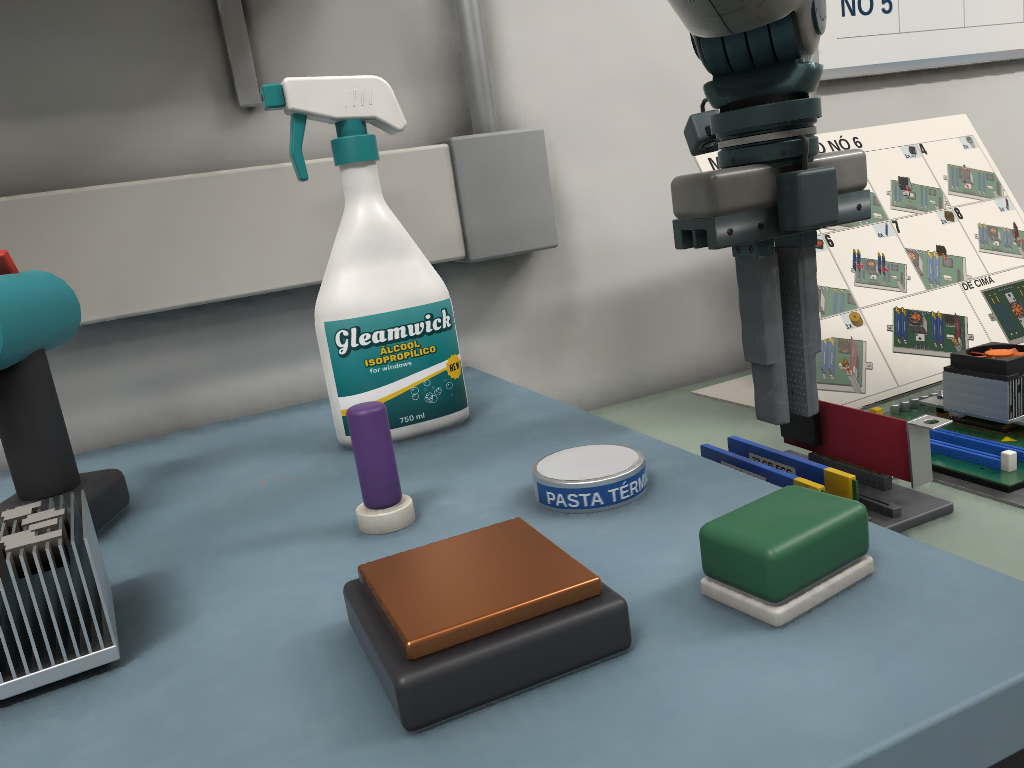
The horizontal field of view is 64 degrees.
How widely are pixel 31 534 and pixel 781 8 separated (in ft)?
1.53

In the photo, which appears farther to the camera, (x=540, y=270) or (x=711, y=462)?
(x=540, y=270)

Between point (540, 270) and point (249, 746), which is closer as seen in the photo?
point (249, 746)

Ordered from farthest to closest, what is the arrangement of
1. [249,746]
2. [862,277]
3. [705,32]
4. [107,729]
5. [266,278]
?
[862,277] > [266,278] > [705,32] > [107,729] > [249,746]

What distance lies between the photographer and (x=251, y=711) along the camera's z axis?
0.30 meters

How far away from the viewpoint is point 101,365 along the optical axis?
2.434 feet

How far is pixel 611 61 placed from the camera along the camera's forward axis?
89.1 cm

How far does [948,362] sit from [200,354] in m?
0.74

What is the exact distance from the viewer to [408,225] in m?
0.78

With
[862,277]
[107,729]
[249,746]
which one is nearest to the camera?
[249,746]

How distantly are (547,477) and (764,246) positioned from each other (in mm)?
222

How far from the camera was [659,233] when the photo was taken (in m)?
0.95

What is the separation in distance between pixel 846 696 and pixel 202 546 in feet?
1.16

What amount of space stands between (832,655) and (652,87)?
759mm

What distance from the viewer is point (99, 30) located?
2.303 ft

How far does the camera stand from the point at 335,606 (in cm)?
37.7

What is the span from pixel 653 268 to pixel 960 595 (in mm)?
674

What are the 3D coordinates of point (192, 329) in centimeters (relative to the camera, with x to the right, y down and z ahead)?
(-29.7, -5.1, 76.7)

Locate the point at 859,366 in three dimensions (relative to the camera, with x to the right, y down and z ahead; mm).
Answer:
(341, -17, 809)

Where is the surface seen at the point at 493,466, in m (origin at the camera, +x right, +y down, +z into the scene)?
(-0.012, 0.054, 0.540)

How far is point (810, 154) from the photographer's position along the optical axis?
52.4 centimetres

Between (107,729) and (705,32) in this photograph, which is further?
(705,32)

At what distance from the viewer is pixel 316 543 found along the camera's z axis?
45.4 cm
